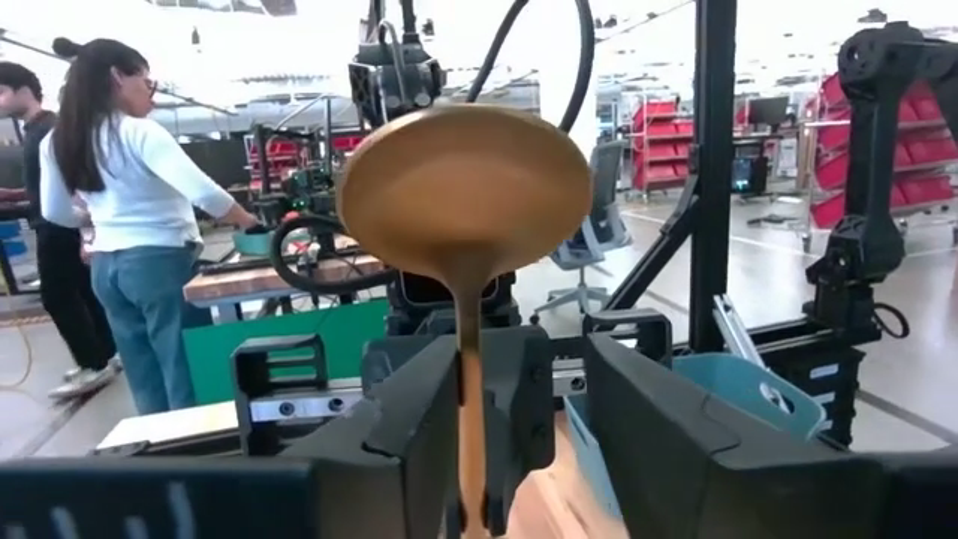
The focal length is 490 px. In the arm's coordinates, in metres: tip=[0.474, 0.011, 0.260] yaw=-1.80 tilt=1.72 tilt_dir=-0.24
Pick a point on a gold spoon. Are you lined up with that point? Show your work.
Gold spoon: at (464, 192)
Spot straight below the gripper: (527, 358)
Gap right in the picture ≈ -0.010 m
Gap up in the picture ≈ -0.011 m (as if seen from straight overhead; perspective puts the point's pixel above the landing spot)
Picture right, in the arm's axes = (cos(yaw), sin(yaw)) = (cos(-1.80), sin(-1.80)) = (-0.227, -0.974)
Picture up, in the arm's axes = (-sin(yaw), cos(yaw)) = (0.974, -0.227)
Move = gap right · picture right + gap up · picture up = -0.010 · (-0.227, -0.974) + (-0.011) · (0.974, -0.227) = (-0.008, 0.012) m
Target = tip + move = (0.474, 0.011) + (-0.008, 0.012) = (0.466, 0.023) m
Distance to move = √((-0.008)² + 0.012²) = 0.014 m
Lined up (within 0.02 m)? 0.014 < 0.02, so yes
